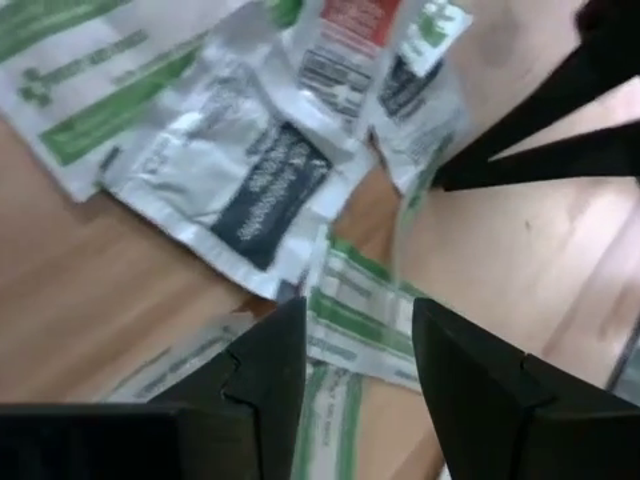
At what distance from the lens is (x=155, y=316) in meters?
0.096

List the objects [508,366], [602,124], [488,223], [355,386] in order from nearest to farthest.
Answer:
[508,366], [355,386], [488,223], [602,124]

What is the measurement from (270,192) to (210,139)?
20mm

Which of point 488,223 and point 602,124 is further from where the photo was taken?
point 602,124

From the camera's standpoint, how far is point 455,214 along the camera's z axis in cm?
16.6

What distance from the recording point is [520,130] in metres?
0.139

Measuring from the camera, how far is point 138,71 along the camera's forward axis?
0.088 metres

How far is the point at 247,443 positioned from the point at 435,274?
4.77 inches

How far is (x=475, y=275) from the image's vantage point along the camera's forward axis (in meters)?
0.180

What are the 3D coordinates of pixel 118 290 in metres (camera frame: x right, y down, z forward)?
(-0.042, 0.011, 0.090)

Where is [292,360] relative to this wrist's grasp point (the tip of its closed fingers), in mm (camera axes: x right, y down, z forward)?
(-16, 4, -25)

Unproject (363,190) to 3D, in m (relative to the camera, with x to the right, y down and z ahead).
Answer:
(0.013, -0.015, 0.132)

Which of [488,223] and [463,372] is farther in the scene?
[488,223]

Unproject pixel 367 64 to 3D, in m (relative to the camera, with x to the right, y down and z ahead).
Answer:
(0.014, -0.051, 0.125)

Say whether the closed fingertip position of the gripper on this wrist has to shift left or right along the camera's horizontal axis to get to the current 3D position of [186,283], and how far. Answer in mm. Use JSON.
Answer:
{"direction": "left", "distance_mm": 41}

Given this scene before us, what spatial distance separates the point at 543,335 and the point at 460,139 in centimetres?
13.1

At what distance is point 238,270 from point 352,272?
3.9cm

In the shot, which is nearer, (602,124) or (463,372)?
(463,372)

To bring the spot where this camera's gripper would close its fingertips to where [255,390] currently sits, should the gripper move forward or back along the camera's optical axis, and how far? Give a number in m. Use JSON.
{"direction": "back", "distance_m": 0.049}

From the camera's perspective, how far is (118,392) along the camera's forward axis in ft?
0.300

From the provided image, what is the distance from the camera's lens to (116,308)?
90 mm

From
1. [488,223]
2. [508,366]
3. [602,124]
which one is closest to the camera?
[508,366]

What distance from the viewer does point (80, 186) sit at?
83 millimetres

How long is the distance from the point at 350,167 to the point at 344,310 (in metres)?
0.042

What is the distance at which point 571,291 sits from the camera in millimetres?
249

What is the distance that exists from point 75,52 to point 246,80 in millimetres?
36

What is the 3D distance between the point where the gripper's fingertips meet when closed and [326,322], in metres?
0.017
